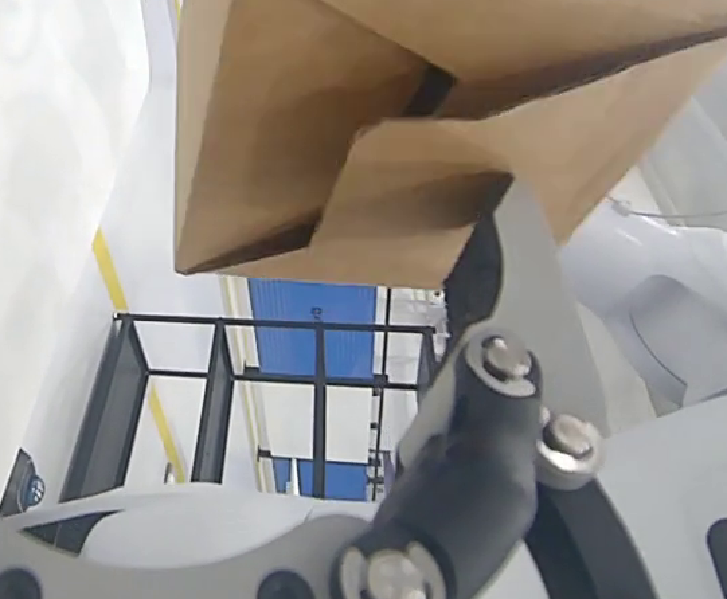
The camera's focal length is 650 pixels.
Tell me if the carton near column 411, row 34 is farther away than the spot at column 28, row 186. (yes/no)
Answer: No.
